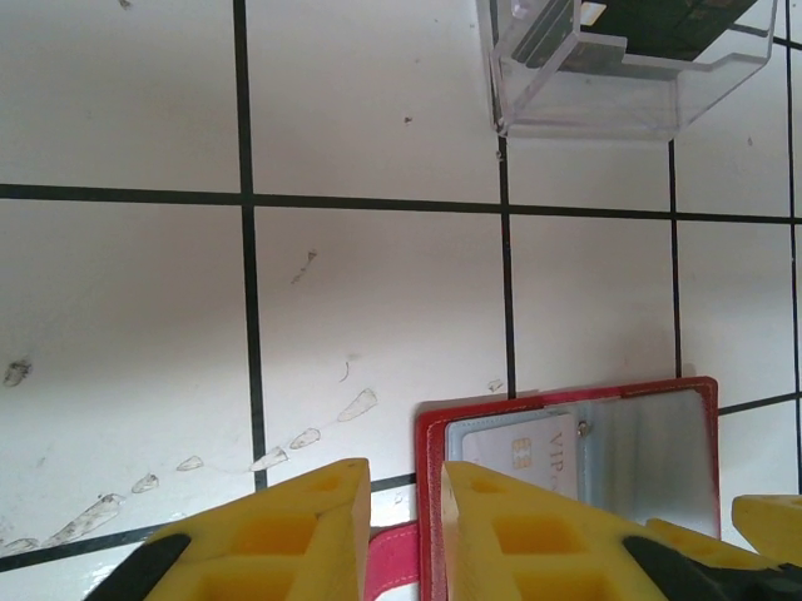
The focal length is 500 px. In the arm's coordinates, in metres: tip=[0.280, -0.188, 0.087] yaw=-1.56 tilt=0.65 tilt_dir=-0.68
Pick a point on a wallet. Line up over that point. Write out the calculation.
Wallet: at (630, 450)
Where the gripper would land: (300, 412)
Error right in the picture ≈ 0.144 m
Error up in the picture ≈ -0.027 m
Picture right, in the arm's axes = (cos(yaw), sin(yaw)) = (cos(-1.56), sin(-1.56)) = (0.011, -1.000)
Picture up, in the arm's axes = (-sin(yaw), cos(yaw)) = (1.000, 0.011)
Move = error right × picture right + error up × picture up = 0.144 × (0.011, -1.000) + (-0.027) × (1.000, 0.011) = (-0.025, -0.144) m
New position = tip + move = (0.280, -0.188) + (-0.025, -0.144) = (0.255, -0.332) m
Distance to move = √((-0.025)² + (-0.144)²) = 0.146 m
Lined up before the move (within 0.02 m)? 0.146 ≥ 0.02, so no
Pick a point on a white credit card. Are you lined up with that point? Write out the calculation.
White credit card: at (533, 451)
Where the gripper would land: (300, 412)
Error right in the picture ≈ 0.091 m
Error up in the picture ≈ -0.021 m
Picture right, in the arm's axes = (cos(yaw), sin(yaw)) = (cos(-1.56), sin(-1.56)) = (0.011, -1.000)
Picture up, in the arm's axes = (-sin(yaw), cos(yaw)) = (1.000, 0.011)
Move = error right × picture right + error up × picture up = 0.091 × (0.011, -1.000) + (-0.021) × (1.000, 0.011) = (-0.020, -0.091) m
New position = tip + move = (0.280, -0.188) + (-0.020, -0.091) = (0.260, -0.279) m
Distance to move = √((-0.020)² + (-0.091)²) = 0.093 m
Lined up (within 0.02 m)? 0.093 ≥ 0.02, so no
